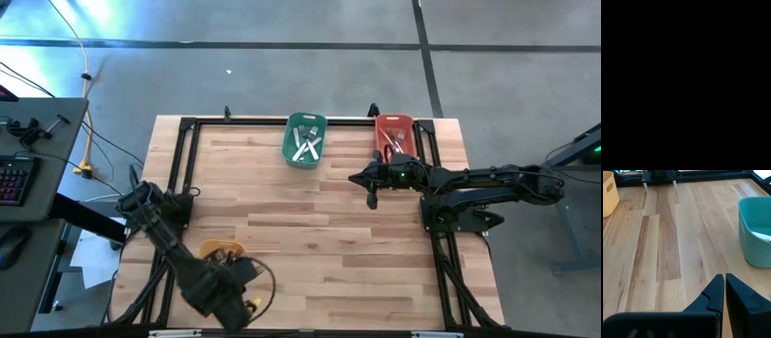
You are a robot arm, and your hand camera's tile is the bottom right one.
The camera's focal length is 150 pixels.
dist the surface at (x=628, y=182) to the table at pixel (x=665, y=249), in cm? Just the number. 40.3
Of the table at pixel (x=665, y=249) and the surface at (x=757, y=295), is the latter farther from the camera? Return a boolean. False
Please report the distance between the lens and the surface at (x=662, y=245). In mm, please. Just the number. 341
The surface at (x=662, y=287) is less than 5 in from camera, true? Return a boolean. False
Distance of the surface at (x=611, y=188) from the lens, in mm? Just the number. 449
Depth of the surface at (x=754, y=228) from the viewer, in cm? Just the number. 34.0
